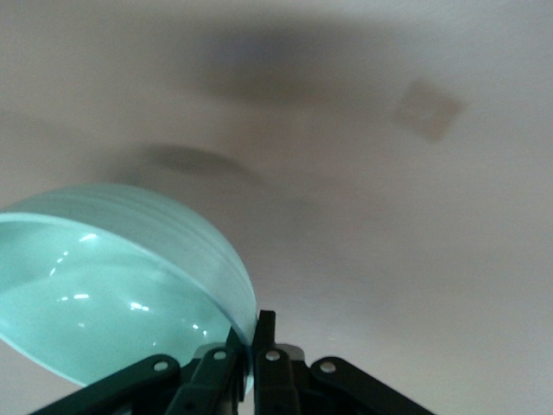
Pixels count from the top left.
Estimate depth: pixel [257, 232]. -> Pixel [257, 232] sits about 22.8 cm away.
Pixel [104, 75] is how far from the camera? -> About 18.9 cm.
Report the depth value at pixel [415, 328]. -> Its depth is about 25.1 cm.
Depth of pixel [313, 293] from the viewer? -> Estimated at 25.0 cm.
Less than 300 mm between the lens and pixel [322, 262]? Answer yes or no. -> Yes
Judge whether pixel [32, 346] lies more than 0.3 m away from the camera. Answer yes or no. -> No
